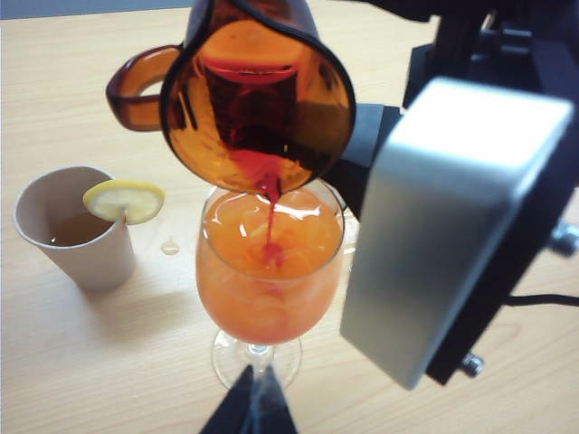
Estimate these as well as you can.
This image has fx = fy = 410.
The direct distance between the point at 222,242 and the lemon slice at pixel 124,200 works out to 14 cm.
The direct distance between the beige paper cup at pixel 80,226 and the point at 125,189 works out to 10 cm.
The direct distance between the point at 40,410 and the point at 181,292 works out to 13 cm.
The direct distance between the point at 559,336 and the point at 295,390 works out to 25 cm.
As far as I can tell, the lemon slice at pixel 124,200 is 29 cm from the camera.
In terms of distance to the camera, between the point at 361,368 and the point at 125,189 the larger belongs to the point at 361,368.
